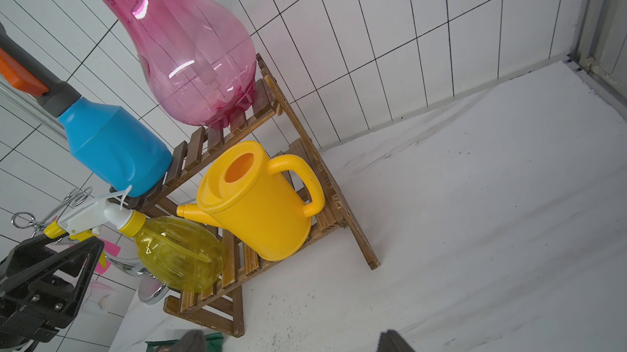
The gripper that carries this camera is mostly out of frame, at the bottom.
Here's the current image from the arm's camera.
To be level with the yellow watering can, the gripper must still advance 16 centimetres.
The left/right gap between the gripper fingers and the yellow watering can measures 5 centimetres to the left.
For pointing at the pink sprayer, the required shift in the wrist image is up.
In the pointing direction, the distance still to close between the jaws and the pink sprayer is 23 centimetres.
